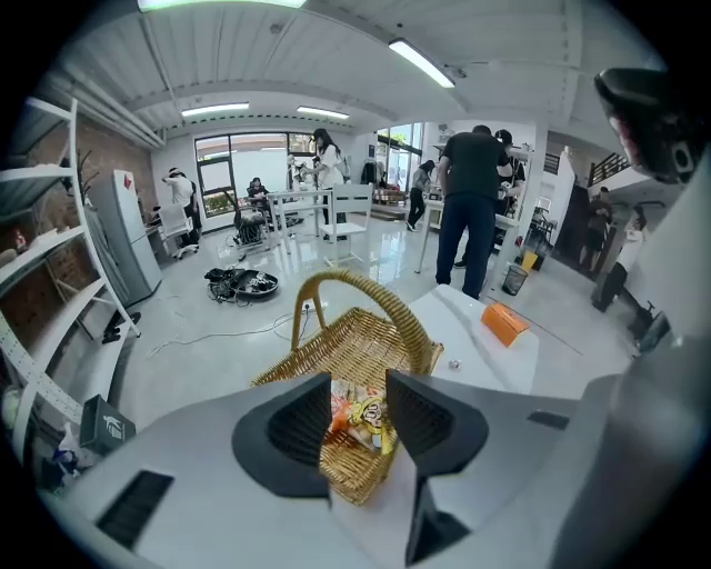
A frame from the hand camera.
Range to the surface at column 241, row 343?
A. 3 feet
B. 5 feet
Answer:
A. 3 feet
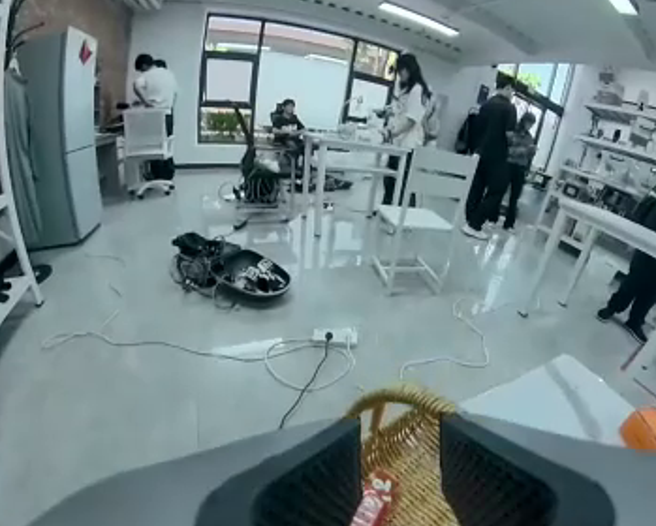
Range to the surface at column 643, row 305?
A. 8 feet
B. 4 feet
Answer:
B. 4 feet
